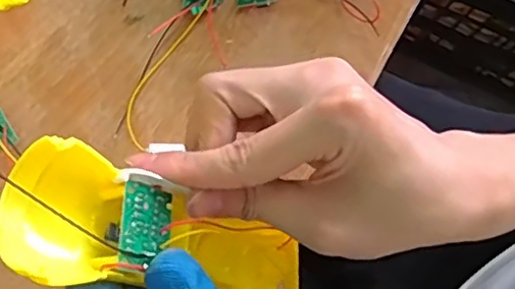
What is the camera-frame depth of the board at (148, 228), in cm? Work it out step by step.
Opposite edges: (150, 185), (141, 266)
Real size across the line of sight ≈ 3.3 cm
Size in pixels = √((150 - 141)² + (266 - 185)²) = 81 px
Focal length ≈ 610 px
Depth = focal length · real size / size in pixels = 610 · 3.3 / 81 = 24.9 cm
